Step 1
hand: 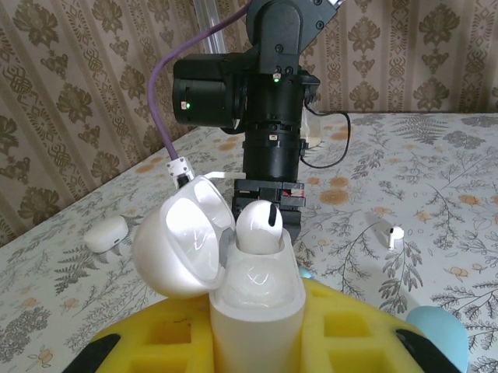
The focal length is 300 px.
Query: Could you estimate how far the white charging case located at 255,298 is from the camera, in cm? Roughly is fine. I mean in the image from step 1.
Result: 6
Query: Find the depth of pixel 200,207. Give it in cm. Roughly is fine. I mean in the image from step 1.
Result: 7
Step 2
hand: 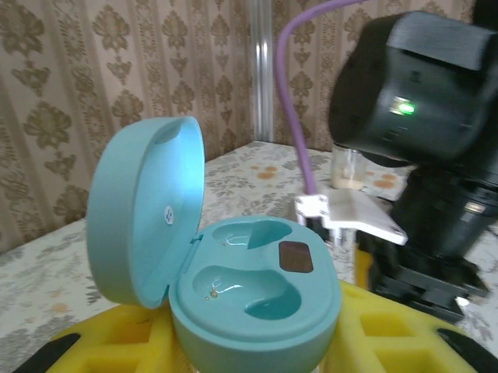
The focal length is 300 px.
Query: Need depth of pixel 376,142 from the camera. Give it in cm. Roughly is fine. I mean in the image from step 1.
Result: 55
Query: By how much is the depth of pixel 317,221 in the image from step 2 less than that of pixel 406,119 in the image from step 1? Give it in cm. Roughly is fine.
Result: 41
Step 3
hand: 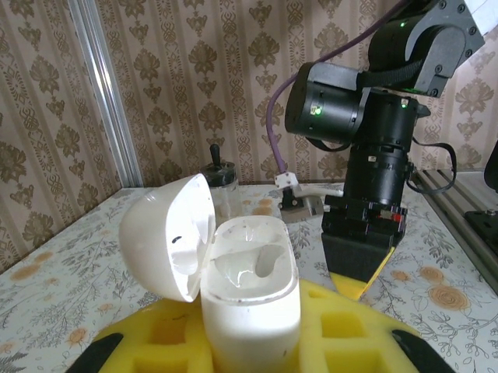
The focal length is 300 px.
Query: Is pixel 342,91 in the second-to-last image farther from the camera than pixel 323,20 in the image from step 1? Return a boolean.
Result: false
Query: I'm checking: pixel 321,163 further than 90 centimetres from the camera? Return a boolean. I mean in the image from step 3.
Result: false
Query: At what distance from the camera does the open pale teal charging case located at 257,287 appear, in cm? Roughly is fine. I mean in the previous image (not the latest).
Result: 7
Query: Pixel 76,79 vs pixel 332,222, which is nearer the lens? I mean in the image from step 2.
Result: pixel 332,222
